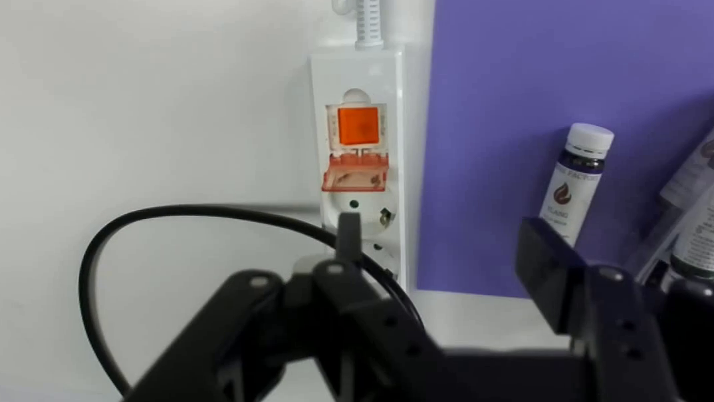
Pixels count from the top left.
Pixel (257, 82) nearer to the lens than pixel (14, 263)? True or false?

true

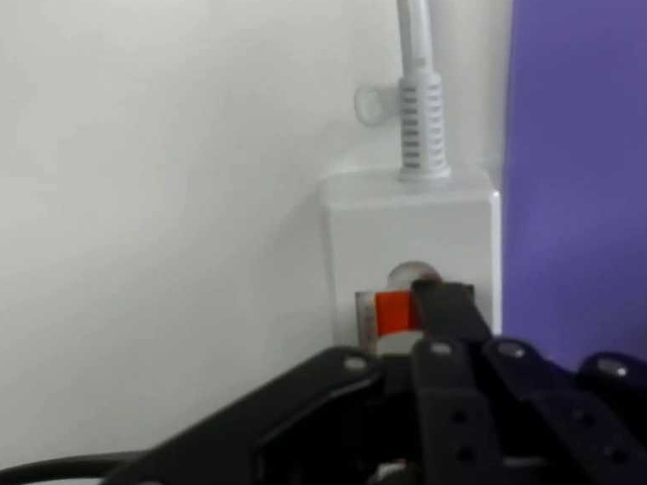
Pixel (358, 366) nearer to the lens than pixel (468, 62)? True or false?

true

